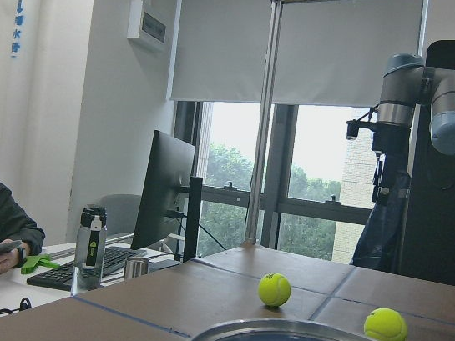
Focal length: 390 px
Operator: I'd like to know the width of the Wilson ball at (275, 287). [centimetres] Tell me briefly.
Robot: About 6.3 centimetres, judging by the image.
Operator: What's the depth of the Wilson ball at (275, 287) in this frame (centimetres)? Tell me briefly.
Robot: About 76.4 centimetres.
